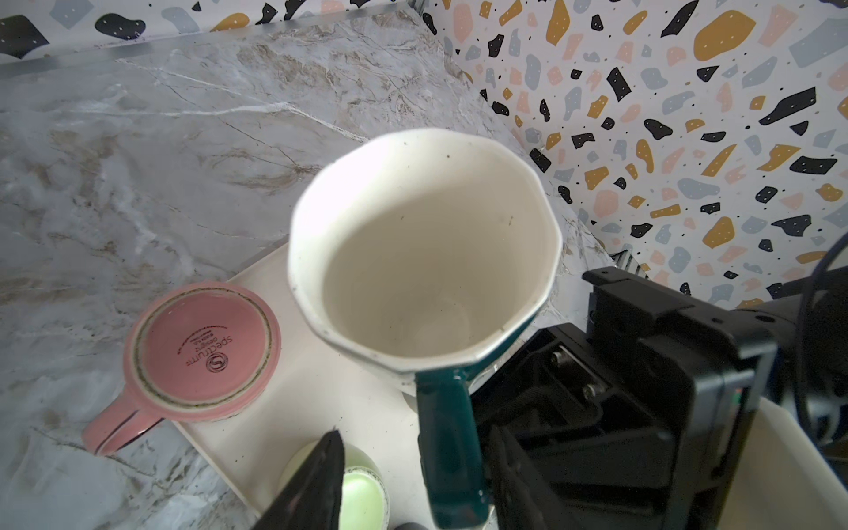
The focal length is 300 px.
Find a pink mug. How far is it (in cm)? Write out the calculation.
Pixel: (202, 349)
Edge pixels: (155, 303), (193, 421)
Span in the image = √((193 - 155)² + (421 - 303)²) = 124 px
Real span ≈ 7.3 cm
Depth = focal length × real span / span in the image = 300 × 7.3 / 124 = 17.7 cm
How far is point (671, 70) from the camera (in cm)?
52.0
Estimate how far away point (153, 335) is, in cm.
18.1
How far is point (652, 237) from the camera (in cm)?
67.3
